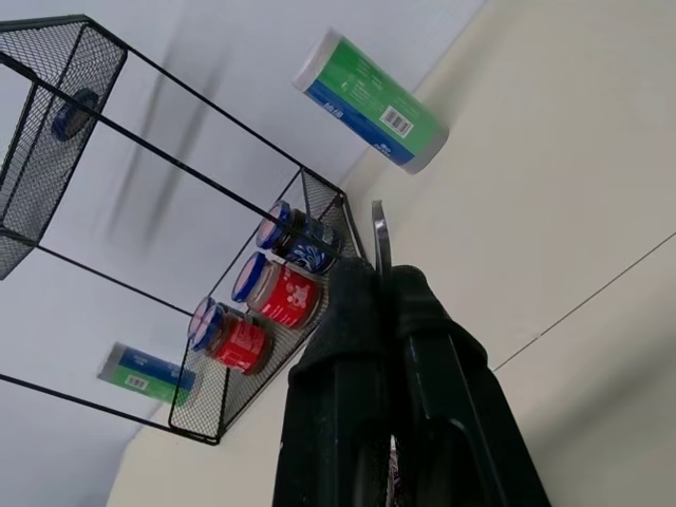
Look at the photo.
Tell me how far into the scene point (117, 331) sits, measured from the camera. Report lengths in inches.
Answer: 27.5 inches from the camera.
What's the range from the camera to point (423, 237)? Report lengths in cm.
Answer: It's about 35.2 centimeters away.
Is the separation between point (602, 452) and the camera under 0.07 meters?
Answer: No.
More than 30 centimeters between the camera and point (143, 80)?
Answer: Yes.
